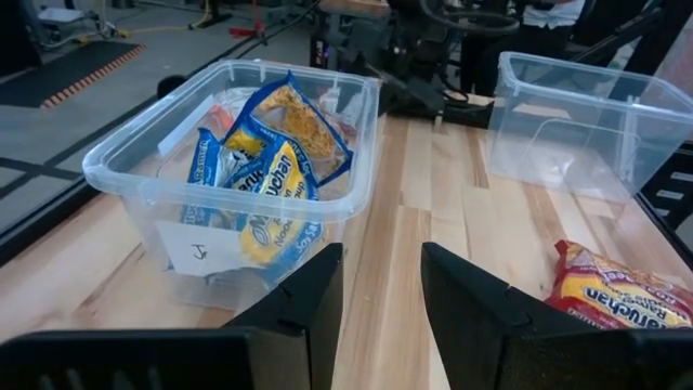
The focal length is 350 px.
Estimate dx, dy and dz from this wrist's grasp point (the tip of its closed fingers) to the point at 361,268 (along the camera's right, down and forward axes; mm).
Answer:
(3, 59, 281)

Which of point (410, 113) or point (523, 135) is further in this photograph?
point (410, 113)

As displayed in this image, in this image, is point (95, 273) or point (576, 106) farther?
point (576, 106)

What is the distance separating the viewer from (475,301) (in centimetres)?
6.9

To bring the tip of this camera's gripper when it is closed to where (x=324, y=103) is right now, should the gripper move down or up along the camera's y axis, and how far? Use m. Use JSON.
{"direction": "up", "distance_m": 0.133}

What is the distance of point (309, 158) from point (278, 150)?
90 millimetres

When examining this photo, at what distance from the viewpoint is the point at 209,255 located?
10.69 inches

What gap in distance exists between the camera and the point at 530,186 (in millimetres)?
567

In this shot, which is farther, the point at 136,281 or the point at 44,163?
the point at 44,163

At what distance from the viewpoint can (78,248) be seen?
0.36m

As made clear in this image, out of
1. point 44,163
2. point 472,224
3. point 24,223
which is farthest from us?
point 44,163

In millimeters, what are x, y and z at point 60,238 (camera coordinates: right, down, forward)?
(-311, 44, 372)

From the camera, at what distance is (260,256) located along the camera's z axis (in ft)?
0.89

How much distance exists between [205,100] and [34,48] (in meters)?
3.69

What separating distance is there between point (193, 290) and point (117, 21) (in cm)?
512.6

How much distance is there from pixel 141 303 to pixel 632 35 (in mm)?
830

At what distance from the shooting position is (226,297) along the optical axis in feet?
1.05

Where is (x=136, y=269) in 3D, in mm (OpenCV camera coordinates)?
(-216, 72, 354)

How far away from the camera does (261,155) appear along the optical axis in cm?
37.6

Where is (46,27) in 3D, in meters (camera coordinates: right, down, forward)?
(-2.816, -1.579, 3.223)

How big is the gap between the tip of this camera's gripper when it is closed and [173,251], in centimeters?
22.3

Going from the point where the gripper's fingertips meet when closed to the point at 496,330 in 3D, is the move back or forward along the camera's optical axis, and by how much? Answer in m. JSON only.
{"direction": "back", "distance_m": 0.048}

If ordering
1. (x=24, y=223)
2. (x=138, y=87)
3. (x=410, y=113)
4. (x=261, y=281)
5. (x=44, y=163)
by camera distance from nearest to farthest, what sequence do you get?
(x=261, y=281) → (x=24, y=223) → (x=410, y=113) → (x=44, y=163) → (x=138, y=87)

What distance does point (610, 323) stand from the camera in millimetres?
327

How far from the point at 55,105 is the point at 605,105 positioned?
3.15 metres

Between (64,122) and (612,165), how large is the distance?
2.89 meters

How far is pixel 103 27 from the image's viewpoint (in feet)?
11.77
